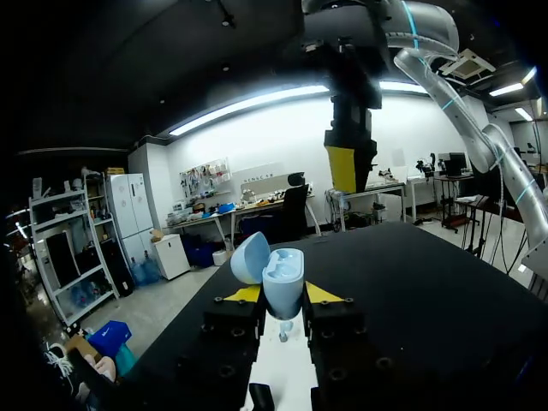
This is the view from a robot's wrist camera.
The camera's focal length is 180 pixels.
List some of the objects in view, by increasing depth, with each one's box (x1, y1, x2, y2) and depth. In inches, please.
1. blue water bottle: [130, 257, 146, 287]; 79.2 in
2. blue water bottle: [142, 250, 161, 283]; 84.4 in
3. black office chair: [277, 184, 308, 242]; 86.7 in
4. white cabinet: [152, 235, 190, 279]; 87.6 in
5. white cabinet: [128, 174, 152, 232]; 98.2 in

